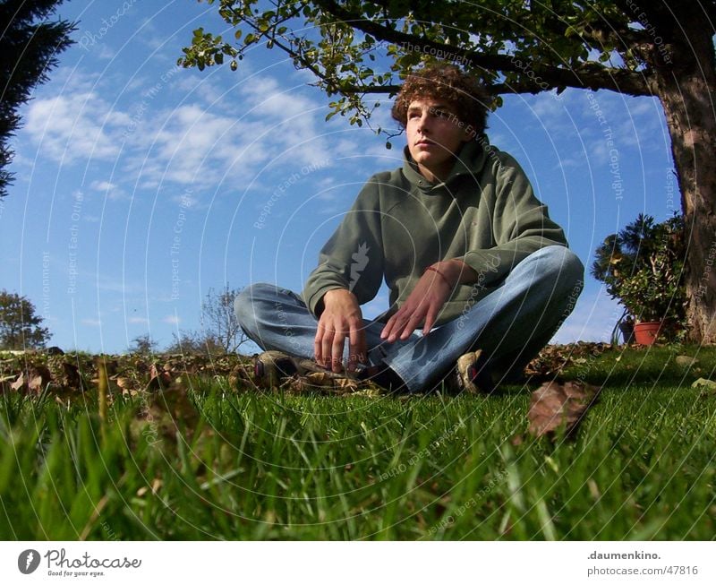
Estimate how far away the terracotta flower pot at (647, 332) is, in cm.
519.5
